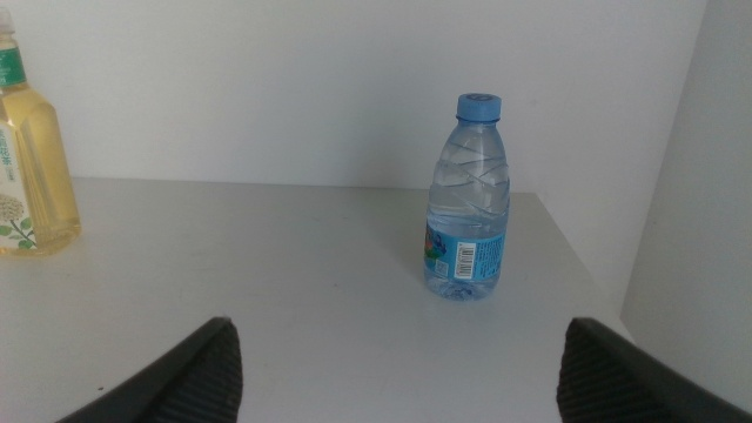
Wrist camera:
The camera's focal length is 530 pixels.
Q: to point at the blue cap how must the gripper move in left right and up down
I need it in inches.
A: 2.6 right, 0.4 up
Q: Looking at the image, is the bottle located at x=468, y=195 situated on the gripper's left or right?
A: right
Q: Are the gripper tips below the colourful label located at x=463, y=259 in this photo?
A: yes
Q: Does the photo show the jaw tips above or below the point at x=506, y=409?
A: above
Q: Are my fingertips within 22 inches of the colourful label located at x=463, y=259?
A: yes
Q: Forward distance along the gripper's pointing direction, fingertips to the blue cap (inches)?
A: 11.3
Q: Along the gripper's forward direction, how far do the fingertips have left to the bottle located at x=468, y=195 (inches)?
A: 11.3
